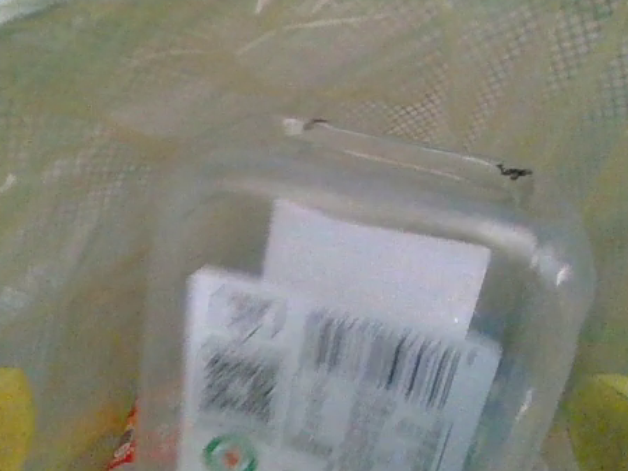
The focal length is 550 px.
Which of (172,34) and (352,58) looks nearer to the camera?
(172,34)

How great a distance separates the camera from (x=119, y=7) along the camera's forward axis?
0.105 metres

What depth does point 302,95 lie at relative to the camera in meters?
0.162

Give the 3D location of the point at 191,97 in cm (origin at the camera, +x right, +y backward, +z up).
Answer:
(-3.2, -14.1, 3.7)

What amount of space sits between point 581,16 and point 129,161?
0.122 m

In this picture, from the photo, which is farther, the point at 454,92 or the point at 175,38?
the point at 454,92

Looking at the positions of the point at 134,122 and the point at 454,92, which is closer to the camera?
the point at 134,122

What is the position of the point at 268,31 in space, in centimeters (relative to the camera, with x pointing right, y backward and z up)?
(-1.1, -13.0, 5.0)

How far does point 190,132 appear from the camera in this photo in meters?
0.155

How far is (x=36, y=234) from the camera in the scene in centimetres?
14.0

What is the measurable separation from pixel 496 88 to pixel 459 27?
2.8 centimetres

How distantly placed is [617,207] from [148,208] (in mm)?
151

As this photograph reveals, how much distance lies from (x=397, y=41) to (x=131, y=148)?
0.078 m

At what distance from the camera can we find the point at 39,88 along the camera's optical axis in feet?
0.356

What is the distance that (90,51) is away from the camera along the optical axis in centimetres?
10.9

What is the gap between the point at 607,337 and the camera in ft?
0.737

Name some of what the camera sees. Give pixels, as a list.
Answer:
- white barcode label (374, 354)

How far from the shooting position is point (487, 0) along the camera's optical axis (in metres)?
0.129
